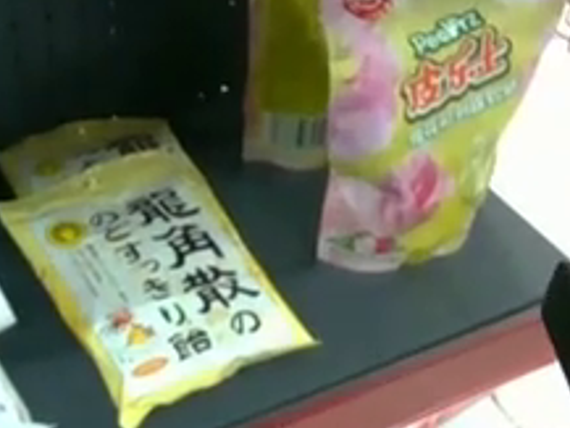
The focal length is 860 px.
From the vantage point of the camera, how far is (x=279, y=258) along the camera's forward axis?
59.0 cm

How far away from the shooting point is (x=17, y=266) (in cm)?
54.1

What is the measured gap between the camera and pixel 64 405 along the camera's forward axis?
0.472 m

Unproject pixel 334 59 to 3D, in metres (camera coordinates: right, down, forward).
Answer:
(0.024, -0.083, 0.500)

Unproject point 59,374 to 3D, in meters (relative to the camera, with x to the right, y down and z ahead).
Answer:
(-0.133, 0.094, 0.486)

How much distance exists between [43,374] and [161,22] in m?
0.287

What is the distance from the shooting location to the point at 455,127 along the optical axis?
56.1 centimetres

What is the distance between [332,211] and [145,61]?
196mm

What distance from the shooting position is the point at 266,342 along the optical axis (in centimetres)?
51.5

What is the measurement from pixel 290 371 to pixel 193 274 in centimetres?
8.5

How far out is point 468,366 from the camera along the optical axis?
57.2cm

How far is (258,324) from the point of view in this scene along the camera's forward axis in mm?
523

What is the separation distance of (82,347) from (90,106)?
0.733ft

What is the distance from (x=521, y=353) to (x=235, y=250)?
0.203 m

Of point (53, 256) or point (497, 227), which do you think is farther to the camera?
point (497, 227)

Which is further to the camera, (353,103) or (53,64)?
(53,64)

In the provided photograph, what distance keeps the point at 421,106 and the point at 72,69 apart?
252mm

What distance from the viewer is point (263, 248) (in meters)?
0.594

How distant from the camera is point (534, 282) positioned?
612mm

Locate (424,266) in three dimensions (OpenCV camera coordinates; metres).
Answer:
(0.090, 0.038, 0.606)
